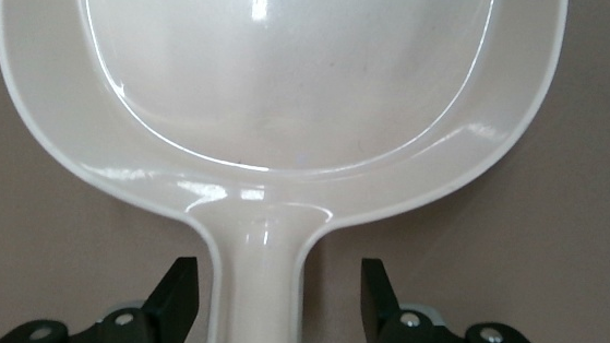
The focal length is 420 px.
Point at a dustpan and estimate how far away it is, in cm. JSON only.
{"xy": [275, 57], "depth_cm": 19.7}
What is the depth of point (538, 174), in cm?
20.0
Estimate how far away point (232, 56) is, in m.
0.198
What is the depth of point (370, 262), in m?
0.151
